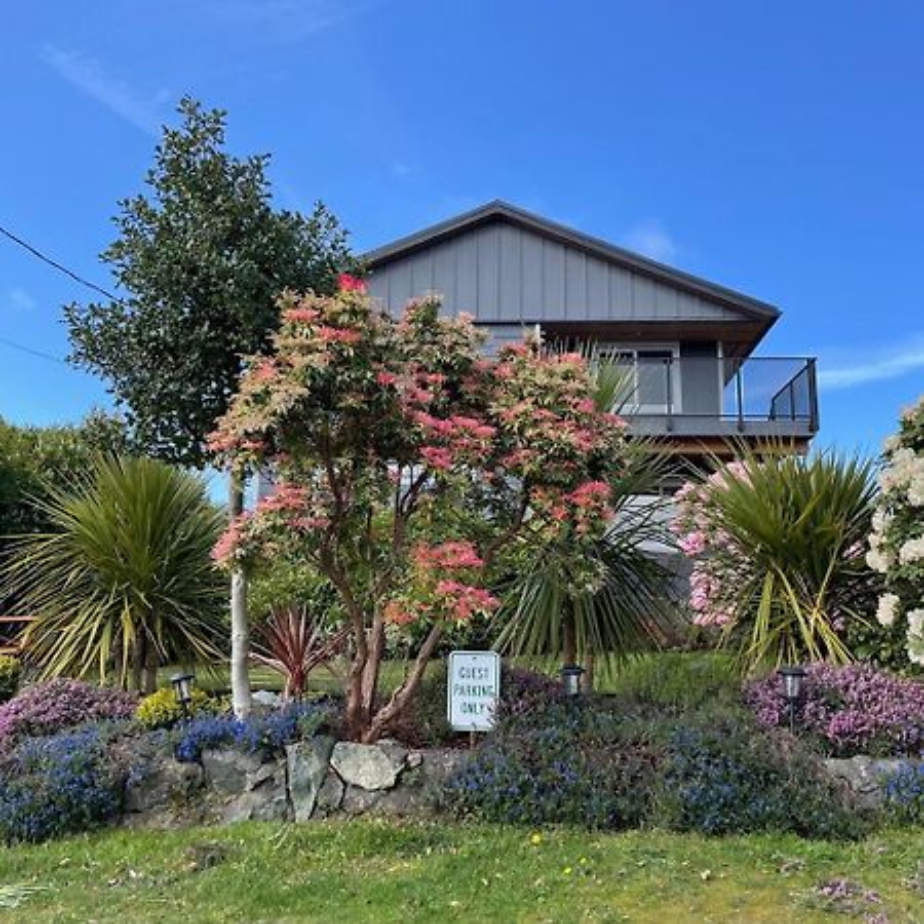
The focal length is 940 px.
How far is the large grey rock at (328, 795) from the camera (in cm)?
539.8
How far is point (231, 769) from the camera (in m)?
5.605
